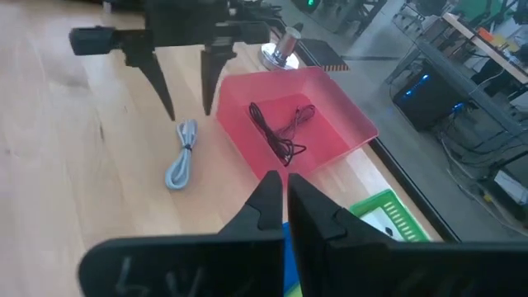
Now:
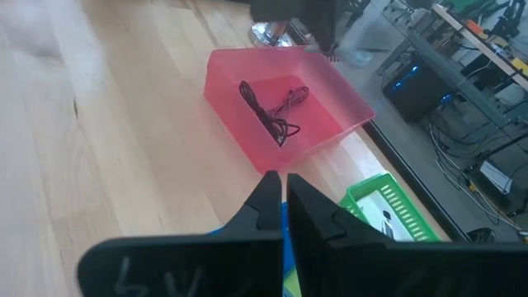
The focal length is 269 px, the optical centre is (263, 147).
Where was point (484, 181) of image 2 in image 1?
[499, 191]
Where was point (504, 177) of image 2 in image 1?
[520, 188]
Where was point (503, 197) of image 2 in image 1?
[519, 208]
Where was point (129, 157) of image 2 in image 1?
[149, 178]
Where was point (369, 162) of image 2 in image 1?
[374, 179]
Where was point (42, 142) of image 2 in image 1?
[73, 165]
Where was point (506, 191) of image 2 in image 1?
[523, 202]
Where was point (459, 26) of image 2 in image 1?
[471, 35]
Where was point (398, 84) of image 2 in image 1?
[408, 93]
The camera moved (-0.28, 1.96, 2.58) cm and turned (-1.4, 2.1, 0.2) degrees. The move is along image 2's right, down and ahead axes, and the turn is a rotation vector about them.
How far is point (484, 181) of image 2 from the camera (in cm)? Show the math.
In image 1: (499, 191)
Lens distortion: small
Corrected for the turn = (499, 191) rotated by (1.4, -2.1, -0.2) degrees = (481, 182)
Shift in x = 481 - 484 = -3 px, too small to triangulate
Depth: about 268.5 cm
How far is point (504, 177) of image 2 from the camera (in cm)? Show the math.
In image 1: (520, 188)
Lens distortion: small
Corrected for the turn = (520, 188) rotated by (1.4, -2.1, -0.2) degrees = (501, 179)
Shift in x = 501 - 504 = -3 px, too small to triangulate
Depth: about 276.4 cm
